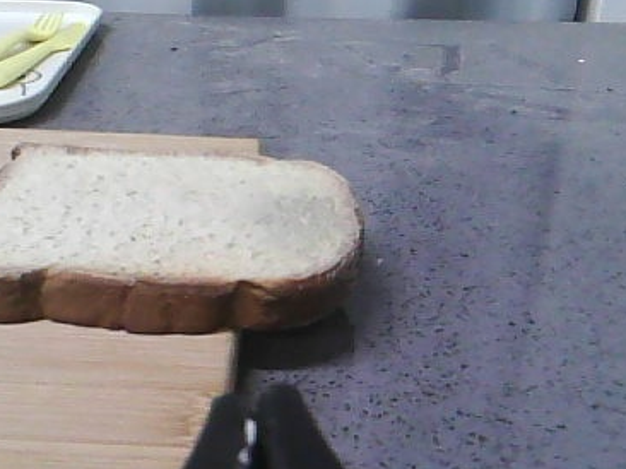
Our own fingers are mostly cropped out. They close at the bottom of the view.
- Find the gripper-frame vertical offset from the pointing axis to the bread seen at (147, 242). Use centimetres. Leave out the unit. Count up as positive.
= -3
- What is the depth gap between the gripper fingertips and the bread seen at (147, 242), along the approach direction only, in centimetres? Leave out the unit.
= 16
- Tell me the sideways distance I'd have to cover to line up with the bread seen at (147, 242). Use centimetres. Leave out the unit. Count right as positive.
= -4
